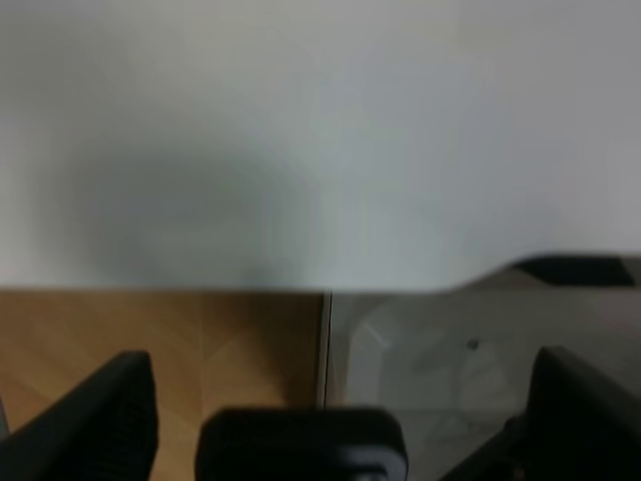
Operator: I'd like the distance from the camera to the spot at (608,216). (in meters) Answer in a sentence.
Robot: The camera sees the spot at (608,216) at a depth of 0.271 m.
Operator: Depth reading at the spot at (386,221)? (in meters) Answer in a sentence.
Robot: From the viewpoint of this photo, the spot at (386,221) is 0.274 m away.
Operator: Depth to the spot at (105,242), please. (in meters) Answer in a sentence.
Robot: From the viewpoint of this photo, the spot at (105,242) is 0.281 m away.
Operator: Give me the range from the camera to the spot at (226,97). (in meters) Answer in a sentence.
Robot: The distance from the camera to the spot at (226,97) is 0.248 m.
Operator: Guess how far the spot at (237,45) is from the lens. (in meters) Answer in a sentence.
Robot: Along the camera's viewing axis, the spot at (237,45) is 0.239 m out.
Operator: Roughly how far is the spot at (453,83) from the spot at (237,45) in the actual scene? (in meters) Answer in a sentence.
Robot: The distance of the spot at (453,83) from the spot at (237,45) is about 0.086 m.
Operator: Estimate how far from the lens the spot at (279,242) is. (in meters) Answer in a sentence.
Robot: The camera sees the spot at (279,242) at a depth of 0.280 m.
